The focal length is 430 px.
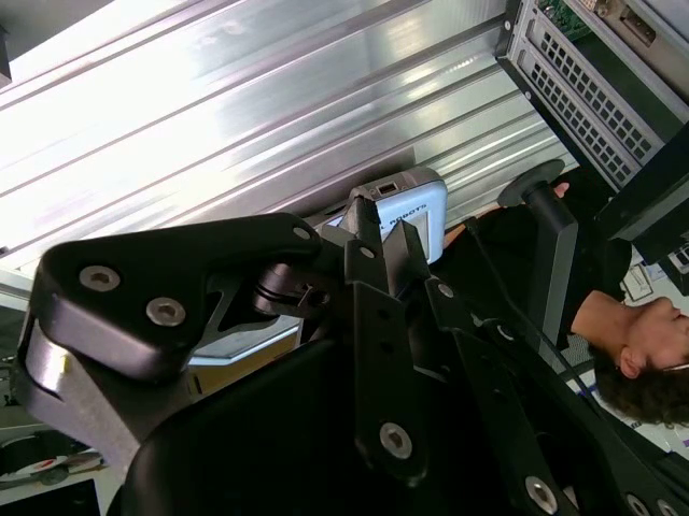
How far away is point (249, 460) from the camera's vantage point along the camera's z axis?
0.209 ft

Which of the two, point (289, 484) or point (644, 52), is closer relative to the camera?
point (289, 484)

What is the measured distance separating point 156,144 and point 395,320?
173 mm

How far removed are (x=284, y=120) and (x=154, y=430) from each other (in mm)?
194

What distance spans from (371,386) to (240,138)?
0.185m

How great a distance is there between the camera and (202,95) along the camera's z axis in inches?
7.79

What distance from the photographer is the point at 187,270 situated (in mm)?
87

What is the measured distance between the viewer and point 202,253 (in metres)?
0.093

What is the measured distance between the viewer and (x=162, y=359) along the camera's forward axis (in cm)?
7.2

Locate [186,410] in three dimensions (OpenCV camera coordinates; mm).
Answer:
(-25, 25, 69)

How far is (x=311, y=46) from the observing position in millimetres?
197

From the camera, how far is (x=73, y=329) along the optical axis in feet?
0.233

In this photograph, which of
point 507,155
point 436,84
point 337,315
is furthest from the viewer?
point 507,155

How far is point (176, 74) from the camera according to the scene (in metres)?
0.184

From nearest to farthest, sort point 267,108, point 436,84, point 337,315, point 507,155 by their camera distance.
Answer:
1. point 337,315
2. point 267,108
3. point 436,84
4. point 507,155

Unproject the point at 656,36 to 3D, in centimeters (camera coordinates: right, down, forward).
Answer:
(11.1, -7.8, 15.0)

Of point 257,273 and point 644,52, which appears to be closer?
point 257,273

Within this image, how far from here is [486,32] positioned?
22.8 cm

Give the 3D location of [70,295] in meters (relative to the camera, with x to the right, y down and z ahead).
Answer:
(-0.045, 0.007, 0.070)

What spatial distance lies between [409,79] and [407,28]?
0.033m

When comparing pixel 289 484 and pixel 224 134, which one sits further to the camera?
pixel 224 134

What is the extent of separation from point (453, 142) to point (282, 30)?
0.160m

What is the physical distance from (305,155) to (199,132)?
0.068 m
